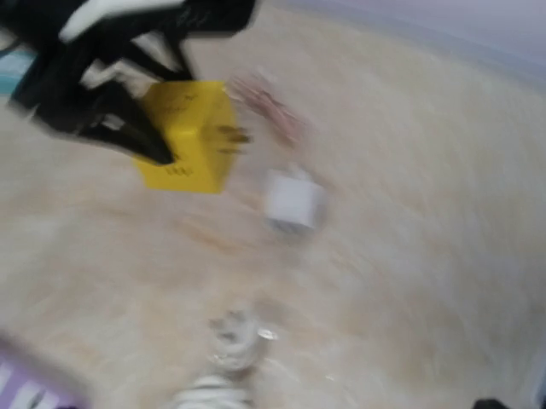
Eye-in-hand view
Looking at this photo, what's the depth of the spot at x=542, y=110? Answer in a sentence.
Measured from the camera, the spot at x=542, y=110 is 44.1 centimeters away.
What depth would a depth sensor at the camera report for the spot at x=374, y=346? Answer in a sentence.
From the viewpoint of this photo, the spot at x=374, y=346 is 33.4 centimeters away.
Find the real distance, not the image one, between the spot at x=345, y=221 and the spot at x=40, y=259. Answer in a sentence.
The distance separating the spot at x=345, y=221 and the spot at x=40, y=259 is roughly 29.0 centimeters.
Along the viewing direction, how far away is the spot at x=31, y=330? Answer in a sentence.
From where the picture was taken, the spot at x=31, y=330 is about 35.2 centimeters away.
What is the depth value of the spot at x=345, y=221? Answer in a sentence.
The distance from the camera to the spot at x=345, y=221 is 38.9 centimeters.
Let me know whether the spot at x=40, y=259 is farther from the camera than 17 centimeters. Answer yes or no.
Yes
